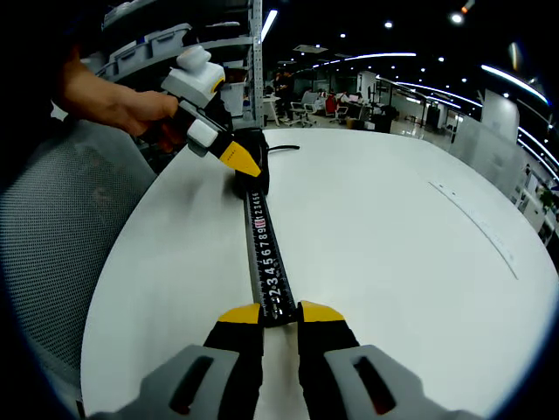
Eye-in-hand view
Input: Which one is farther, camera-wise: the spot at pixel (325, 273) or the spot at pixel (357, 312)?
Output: The spot at pixel (325, 273)
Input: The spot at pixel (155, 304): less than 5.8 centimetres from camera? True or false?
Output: False
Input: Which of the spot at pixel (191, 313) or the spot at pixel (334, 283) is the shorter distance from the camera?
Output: The spot at pixel (191, 313)
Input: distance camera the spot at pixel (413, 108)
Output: 394.1 centimetres
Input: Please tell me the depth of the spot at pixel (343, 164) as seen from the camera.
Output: 34.7 centimetres
